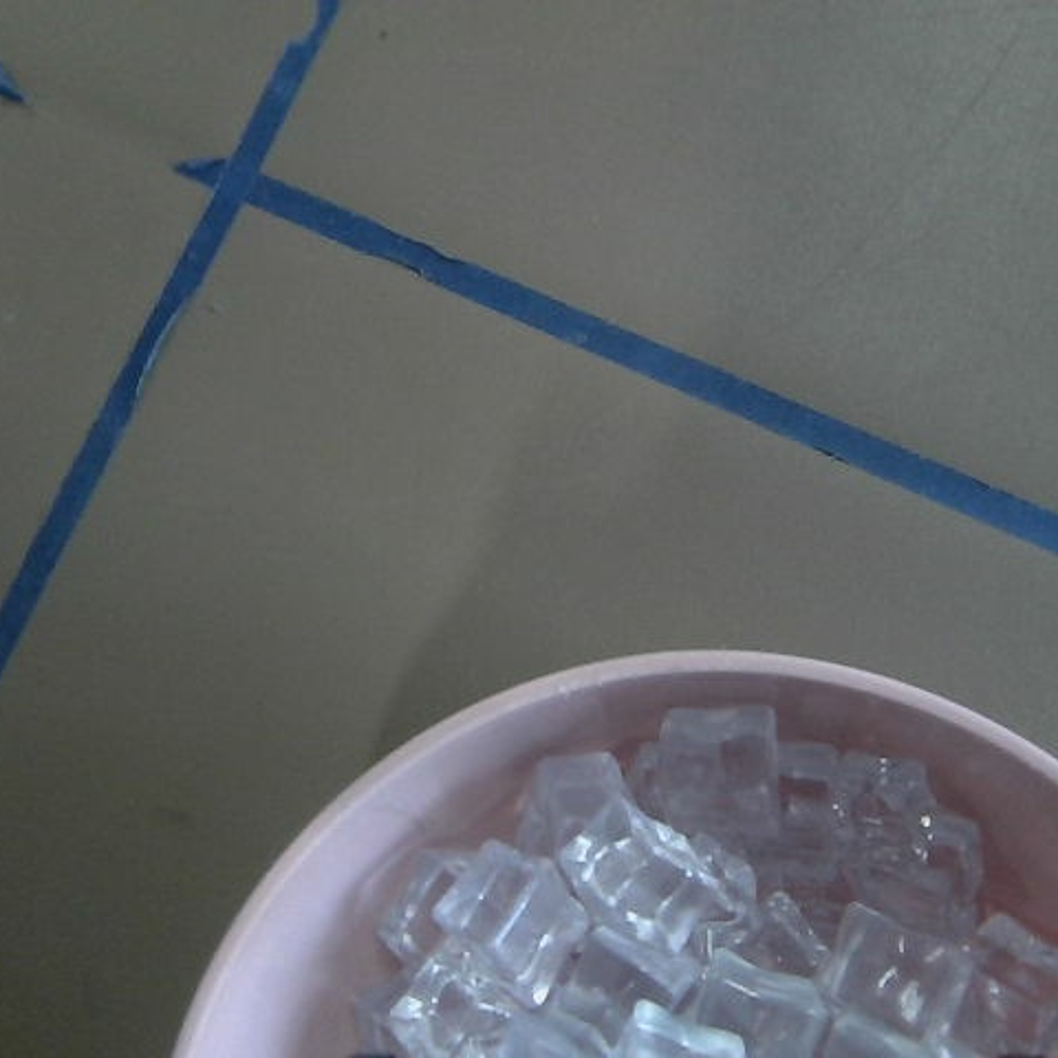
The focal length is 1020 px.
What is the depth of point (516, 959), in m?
0.211
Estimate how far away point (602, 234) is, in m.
0.292
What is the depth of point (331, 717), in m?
0.285
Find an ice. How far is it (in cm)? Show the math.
Pixel: (510, 904)
Edges: (466, 867), (565, 957)
Span in the image = sqrt((565 - 466)^2 + (957 - 867)^2) = 134 px
Real span ≈ 2.8 cm
Distance from the camera = focal length * real span / span in the image = 1020 * 2.8 / 134 = 21.3 cm
